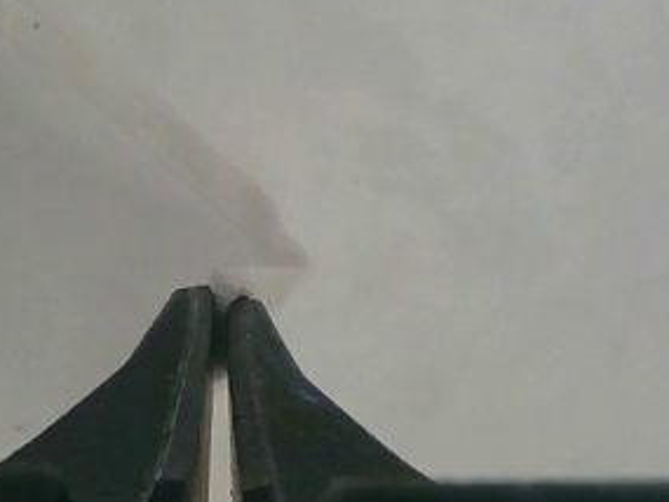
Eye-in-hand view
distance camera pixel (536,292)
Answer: 27.1 centimeters
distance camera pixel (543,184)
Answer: 26.3 centimeters
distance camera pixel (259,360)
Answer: 11.3 centimeters
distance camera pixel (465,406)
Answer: 27.3 centimeters
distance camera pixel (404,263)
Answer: 25.6 centimeters
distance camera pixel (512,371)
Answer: 27.5 centimeters
